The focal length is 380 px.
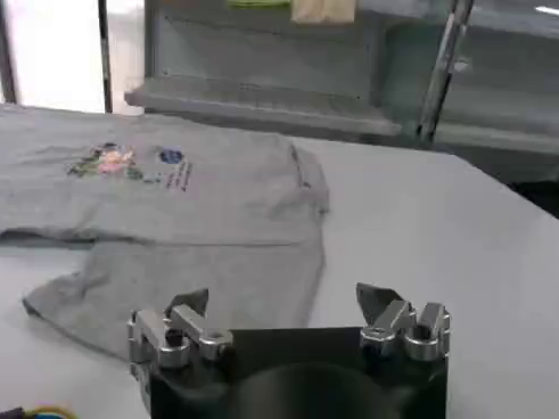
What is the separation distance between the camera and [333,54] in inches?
59.83

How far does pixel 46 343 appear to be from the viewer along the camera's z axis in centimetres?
22.3

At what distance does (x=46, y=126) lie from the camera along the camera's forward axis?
0.58m

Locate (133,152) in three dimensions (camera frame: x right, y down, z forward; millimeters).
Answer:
(-207, -81, 533)

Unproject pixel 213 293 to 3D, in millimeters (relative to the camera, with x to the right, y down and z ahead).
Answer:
(-50, 63, 285)

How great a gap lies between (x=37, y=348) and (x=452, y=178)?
0.61 metres

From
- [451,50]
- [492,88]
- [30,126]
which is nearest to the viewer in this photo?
[30,126]

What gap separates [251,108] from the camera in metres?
1.22

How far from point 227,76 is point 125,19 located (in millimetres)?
525

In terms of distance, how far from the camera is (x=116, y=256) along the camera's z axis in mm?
305

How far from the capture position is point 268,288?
0.30m

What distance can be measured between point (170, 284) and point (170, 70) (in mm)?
1417

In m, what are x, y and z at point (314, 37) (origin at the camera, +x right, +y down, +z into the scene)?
(0.138, -0.676, 1.488)

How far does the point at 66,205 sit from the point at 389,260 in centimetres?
32.1

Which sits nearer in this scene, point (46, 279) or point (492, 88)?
point (46, 279)

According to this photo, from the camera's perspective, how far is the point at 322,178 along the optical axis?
0.53 meters

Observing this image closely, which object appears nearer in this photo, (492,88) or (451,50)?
(451,50)

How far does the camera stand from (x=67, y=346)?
223 millimetres

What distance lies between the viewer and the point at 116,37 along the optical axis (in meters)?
1.64

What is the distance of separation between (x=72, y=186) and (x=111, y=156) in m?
0.11

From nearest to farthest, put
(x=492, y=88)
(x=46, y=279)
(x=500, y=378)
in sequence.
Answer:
(x=500, y=378)
(x=46, y=279)
(x=492, y=88)

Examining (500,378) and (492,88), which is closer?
(500,378)

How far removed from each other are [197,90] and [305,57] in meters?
0.47
